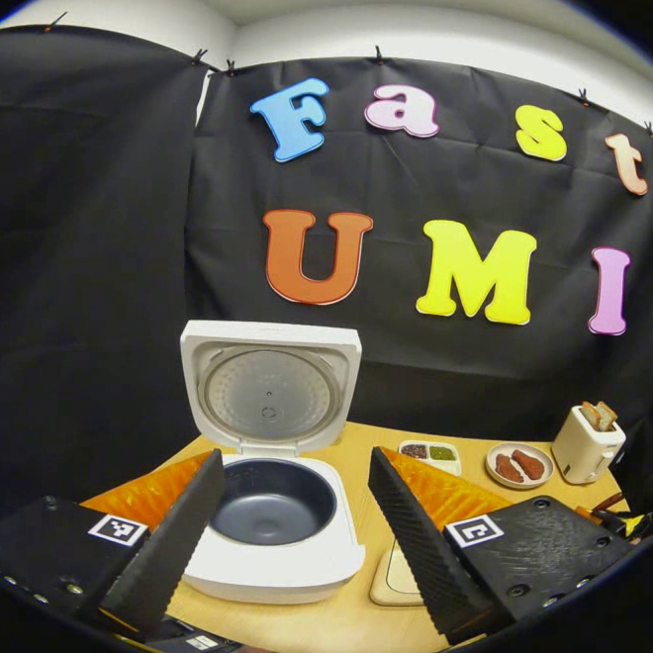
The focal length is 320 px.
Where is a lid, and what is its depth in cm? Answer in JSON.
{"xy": [268, 370], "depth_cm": 42.0}
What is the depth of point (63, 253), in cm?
61.7
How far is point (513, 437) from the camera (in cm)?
82.0
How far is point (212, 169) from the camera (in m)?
0.918
